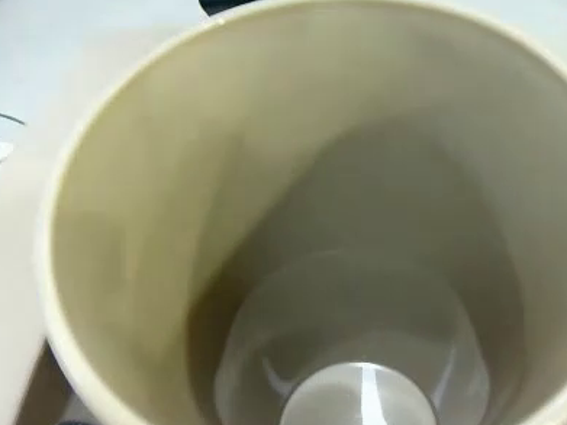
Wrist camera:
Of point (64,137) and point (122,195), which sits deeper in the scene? point (64,137)
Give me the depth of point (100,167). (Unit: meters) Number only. 0.099
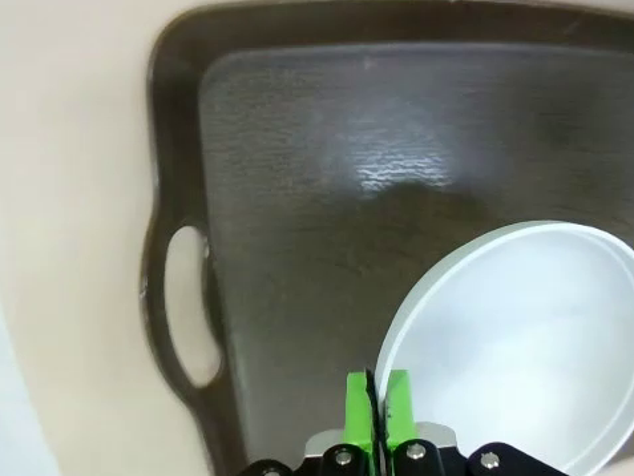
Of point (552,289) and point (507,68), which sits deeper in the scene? point (507,68)
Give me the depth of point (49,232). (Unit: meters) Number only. 0.229
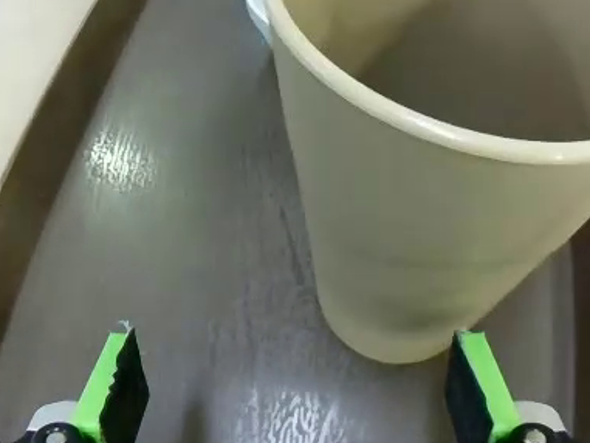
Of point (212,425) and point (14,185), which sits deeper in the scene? point (14,185)
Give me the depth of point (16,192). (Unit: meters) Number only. 0.250
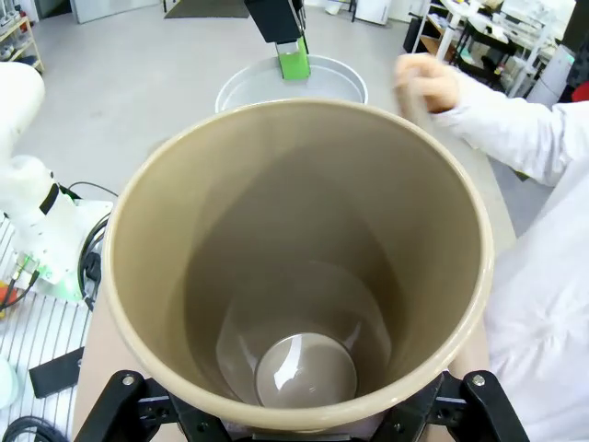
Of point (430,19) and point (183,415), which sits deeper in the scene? point (430,19)
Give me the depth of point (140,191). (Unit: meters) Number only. 0.092
